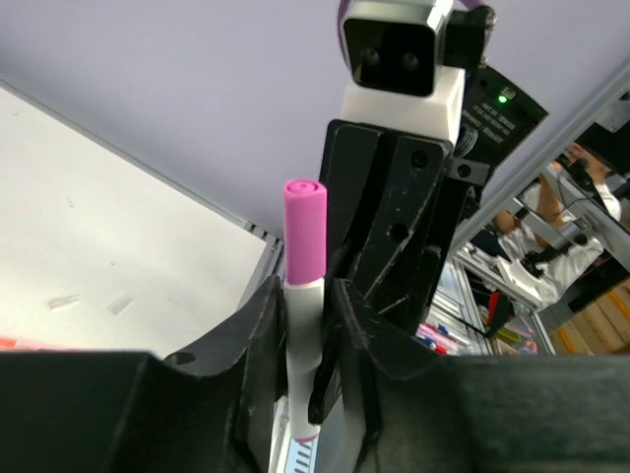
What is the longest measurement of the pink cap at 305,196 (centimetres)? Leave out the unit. 3.1
